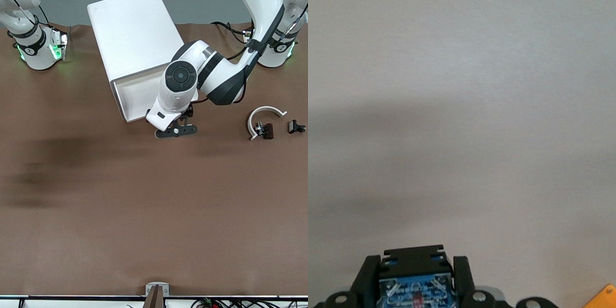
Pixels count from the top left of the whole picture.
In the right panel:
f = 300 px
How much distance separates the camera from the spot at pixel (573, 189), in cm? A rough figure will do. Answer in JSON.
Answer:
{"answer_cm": 33}
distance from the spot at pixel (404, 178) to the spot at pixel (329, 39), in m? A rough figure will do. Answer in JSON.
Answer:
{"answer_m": 0.15}
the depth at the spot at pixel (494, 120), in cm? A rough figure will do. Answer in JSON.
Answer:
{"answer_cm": 30}
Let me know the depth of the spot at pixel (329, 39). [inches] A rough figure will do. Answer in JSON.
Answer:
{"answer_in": 11}
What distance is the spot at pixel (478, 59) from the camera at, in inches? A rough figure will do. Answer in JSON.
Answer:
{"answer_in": 11}
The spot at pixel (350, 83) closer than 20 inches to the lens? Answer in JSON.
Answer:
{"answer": true}
